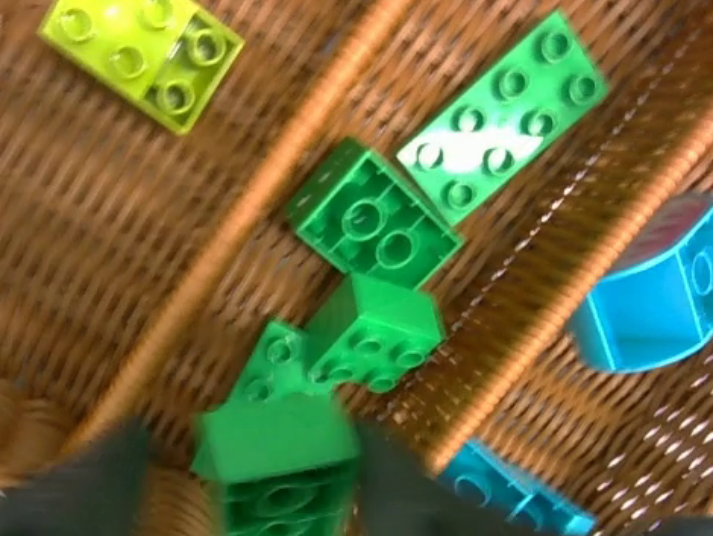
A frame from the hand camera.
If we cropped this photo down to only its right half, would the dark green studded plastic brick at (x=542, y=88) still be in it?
yes
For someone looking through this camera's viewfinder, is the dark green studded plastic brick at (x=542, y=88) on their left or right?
right
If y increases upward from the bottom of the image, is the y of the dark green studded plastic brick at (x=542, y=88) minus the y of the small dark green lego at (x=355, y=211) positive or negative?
positive
